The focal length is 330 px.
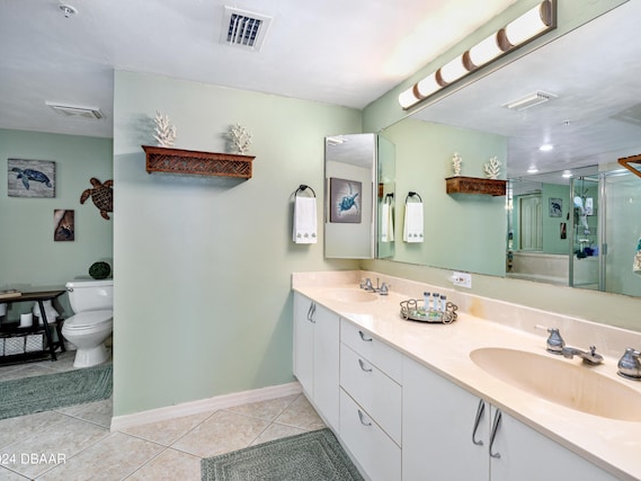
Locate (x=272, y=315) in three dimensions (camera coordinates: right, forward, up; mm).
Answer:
(-369, 2591, -583)

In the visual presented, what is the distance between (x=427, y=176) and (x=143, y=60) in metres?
1.86

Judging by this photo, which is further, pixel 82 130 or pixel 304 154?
pixel 82 130

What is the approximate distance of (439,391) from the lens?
106 centimetres

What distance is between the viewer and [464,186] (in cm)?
177

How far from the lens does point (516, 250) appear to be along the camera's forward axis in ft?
4.93

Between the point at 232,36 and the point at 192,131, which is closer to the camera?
the point at 232,36

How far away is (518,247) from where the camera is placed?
150 centimetres

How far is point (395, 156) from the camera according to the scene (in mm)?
2346

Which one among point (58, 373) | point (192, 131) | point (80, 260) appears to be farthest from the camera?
point (80, 260)

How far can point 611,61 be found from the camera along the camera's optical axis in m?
1.12

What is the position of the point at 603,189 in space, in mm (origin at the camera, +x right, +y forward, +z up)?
(1030, 1162, 184)

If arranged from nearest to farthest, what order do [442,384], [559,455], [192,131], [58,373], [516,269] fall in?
1. [559,455]
2. [442,384]
3. [516,269]
4. [192,131]
5. [58,373]

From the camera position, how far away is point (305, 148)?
2.63 meters

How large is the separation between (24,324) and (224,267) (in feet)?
8.23

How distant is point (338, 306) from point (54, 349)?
10.7 ft

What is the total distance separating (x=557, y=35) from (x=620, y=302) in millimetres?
1045

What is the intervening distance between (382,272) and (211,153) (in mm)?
1498

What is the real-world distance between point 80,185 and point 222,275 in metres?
2.45

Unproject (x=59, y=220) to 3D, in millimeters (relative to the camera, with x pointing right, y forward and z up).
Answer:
(-2772, 3677, 216)

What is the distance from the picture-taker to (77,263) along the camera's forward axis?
12.3 ft

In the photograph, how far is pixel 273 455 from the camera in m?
1.92

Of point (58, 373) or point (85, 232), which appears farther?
point (85, 232)
